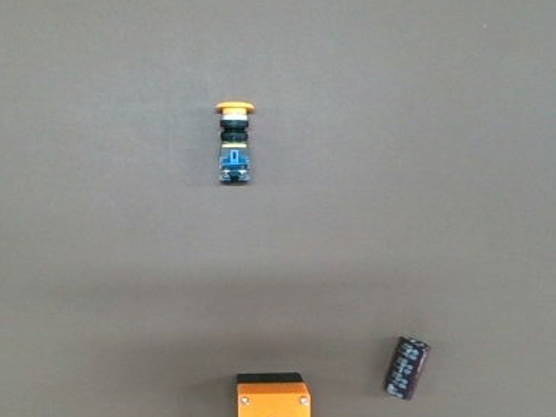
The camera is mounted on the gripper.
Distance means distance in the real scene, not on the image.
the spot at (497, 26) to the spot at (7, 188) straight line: 542 millimeters
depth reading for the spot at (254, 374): 610 millimeters
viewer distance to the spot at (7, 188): 573 millimeters
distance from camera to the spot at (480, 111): 620 millimeters
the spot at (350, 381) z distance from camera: 623 millimeters
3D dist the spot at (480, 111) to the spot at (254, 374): 370 millimeters
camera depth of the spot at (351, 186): 611 millimeters
